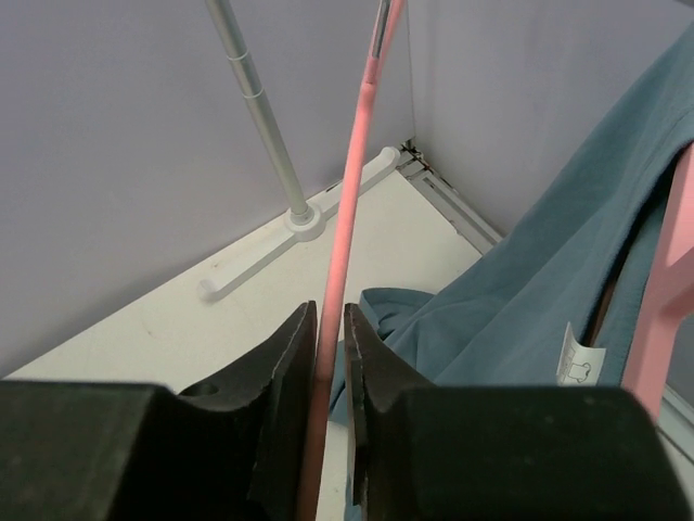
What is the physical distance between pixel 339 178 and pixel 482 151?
0.234 metres

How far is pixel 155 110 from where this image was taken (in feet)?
1.559

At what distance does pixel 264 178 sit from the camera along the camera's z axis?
0.625 metres

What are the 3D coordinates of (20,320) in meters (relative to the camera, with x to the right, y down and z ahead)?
(-0.449, 0.074, 0.575)

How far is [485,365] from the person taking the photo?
41.2cm

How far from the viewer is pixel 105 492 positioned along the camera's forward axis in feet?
0.097

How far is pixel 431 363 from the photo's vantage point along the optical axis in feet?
1.524

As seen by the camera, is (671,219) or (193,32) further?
(193,32)

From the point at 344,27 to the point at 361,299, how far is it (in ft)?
1.108

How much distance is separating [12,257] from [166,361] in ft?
0.734

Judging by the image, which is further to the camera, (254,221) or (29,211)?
(254,221)

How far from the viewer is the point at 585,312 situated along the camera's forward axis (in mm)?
201

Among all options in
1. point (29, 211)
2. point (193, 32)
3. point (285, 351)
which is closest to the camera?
point (285, 351)

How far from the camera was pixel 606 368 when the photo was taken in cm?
17.3

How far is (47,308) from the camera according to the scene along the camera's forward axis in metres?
0.585

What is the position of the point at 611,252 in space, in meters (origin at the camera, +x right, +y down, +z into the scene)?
(0.123, -0.007, 0.196)

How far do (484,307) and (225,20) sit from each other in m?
0.380
